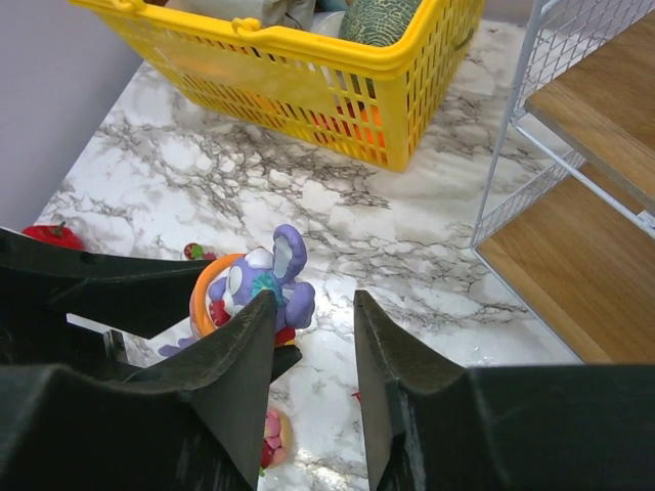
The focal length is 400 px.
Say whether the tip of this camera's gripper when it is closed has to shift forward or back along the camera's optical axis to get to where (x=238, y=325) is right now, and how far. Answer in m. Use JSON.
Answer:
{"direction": "back", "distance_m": 0.042}

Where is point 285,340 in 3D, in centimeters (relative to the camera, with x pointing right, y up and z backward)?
(-2.1, -4.2, -18.5)

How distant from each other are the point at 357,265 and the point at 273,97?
22.6 centimetres

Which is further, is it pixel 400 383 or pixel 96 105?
pixel 96 105

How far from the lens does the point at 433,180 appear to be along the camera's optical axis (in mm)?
515

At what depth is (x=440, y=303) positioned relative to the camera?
461 mm

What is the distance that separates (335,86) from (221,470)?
36.4 centimetres

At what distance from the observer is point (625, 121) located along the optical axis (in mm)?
225

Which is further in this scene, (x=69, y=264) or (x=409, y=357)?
(x=69, y=264)

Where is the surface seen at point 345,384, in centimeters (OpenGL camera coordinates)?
(1.7, -15.5, -45.6)

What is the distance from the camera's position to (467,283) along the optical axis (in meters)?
0.461

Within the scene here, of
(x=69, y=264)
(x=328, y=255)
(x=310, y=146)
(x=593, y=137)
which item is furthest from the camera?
(x=310, y=146)

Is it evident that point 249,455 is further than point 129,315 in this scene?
No

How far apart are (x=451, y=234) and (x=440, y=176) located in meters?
0.081

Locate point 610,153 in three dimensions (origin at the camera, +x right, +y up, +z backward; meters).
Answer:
(0.156, 0.052, -0.221)

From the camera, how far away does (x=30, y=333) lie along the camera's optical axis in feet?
0.520

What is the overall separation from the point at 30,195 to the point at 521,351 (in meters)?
0.786

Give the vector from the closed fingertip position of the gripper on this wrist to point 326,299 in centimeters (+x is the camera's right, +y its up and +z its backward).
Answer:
(0.2, -4.4, -34.7)

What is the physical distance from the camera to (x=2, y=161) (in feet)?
2.055

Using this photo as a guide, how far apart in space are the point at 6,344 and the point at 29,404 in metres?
0.149

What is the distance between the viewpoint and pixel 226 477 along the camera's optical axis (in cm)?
8.1

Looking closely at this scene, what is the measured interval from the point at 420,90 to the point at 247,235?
11.44 inches

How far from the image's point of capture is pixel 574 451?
3.0cm

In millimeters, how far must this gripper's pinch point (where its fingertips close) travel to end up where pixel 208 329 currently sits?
59

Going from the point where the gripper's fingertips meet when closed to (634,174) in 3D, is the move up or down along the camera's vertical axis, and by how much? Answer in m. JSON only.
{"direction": "up", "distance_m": 0.059}

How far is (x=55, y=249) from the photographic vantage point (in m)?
0.171

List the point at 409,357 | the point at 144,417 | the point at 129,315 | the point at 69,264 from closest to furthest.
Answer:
the point at 144,417 < the point at 409,357 < the point at 69,264 < the point at 129,315
